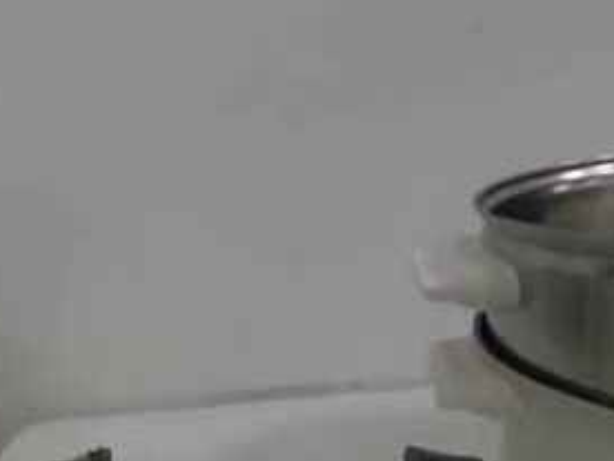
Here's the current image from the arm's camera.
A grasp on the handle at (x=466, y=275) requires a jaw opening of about 4.4 centimetres.
